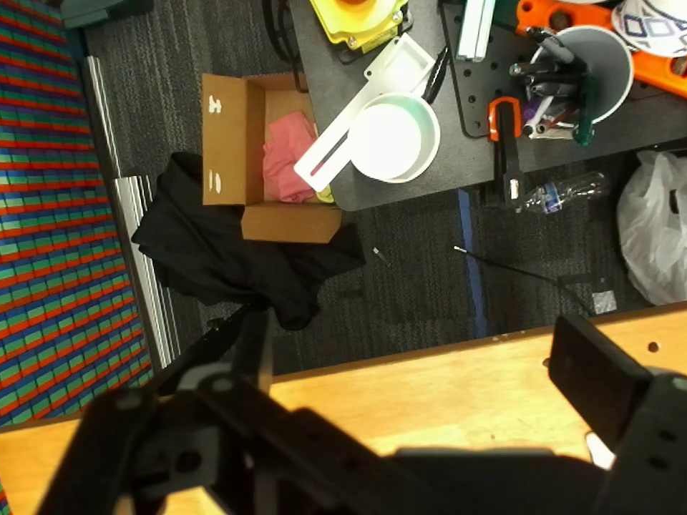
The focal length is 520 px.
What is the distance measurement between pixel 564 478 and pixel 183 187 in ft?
4.288

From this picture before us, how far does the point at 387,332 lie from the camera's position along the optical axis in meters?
1.439

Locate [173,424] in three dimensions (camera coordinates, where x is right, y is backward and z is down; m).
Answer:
(-0.036, -0.108, 0.035)

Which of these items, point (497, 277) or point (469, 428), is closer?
point (469, 428)

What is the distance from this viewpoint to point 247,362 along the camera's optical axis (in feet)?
0.415

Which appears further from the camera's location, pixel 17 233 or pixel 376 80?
pixel 17 233

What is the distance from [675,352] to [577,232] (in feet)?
3.183

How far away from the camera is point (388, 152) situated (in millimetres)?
465

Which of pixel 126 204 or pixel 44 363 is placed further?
pixel 126 204

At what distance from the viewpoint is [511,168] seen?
515 mm

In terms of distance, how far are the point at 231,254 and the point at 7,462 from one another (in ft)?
2.665

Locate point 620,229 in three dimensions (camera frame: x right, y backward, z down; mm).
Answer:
(647, -1272, -66)

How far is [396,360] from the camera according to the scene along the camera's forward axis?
486 millimetres

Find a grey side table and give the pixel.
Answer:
[462,154]

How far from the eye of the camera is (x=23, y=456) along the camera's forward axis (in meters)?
0.540

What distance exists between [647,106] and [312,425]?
1.776 feet

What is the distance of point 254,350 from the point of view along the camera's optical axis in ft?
0.431

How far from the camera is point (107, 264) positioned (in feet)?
4.114
